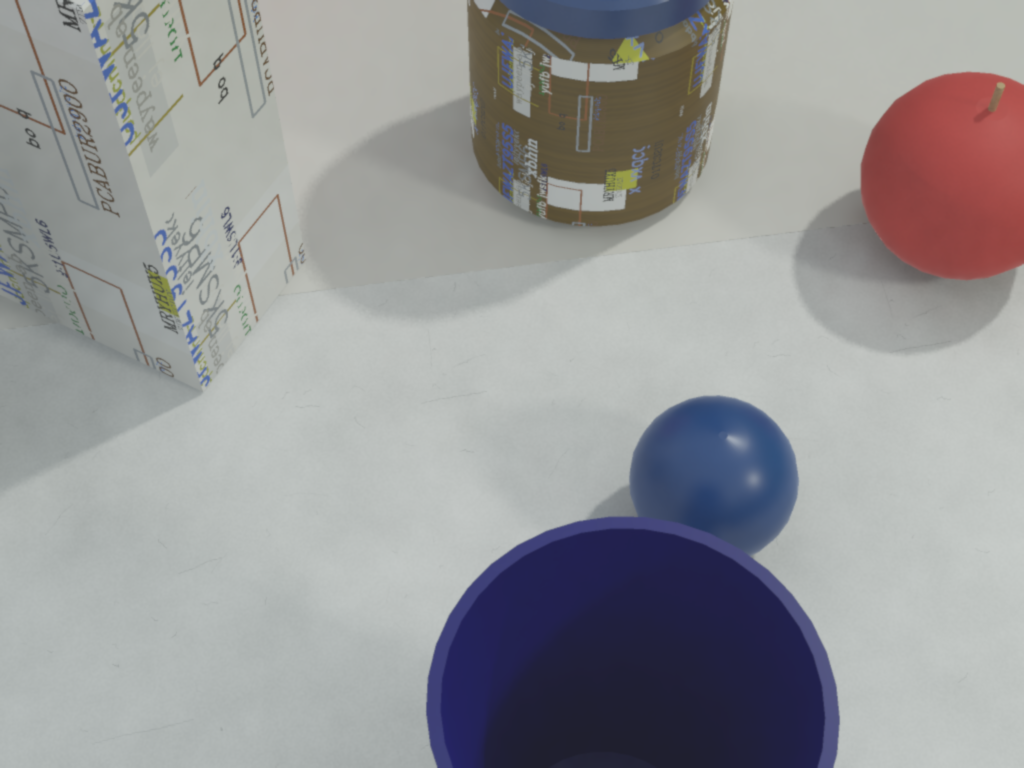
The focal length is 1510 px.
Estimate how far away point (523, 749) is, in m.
0.391
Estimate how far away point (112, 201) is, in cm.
41.2
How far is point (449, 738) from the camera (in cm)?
31.5
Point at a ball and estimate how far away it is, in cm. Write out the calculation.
Pixel: (716, 471)
Edge pixels: (639, 440), (797, 496)
Apparent size = √((797 - 639)² + (496 - 440)²) = 168 px
Real size ≈ 4.7 cm
Depth = focal length × real size / apparent size = 1510 × 4.7 / 168 = 42.2 cm
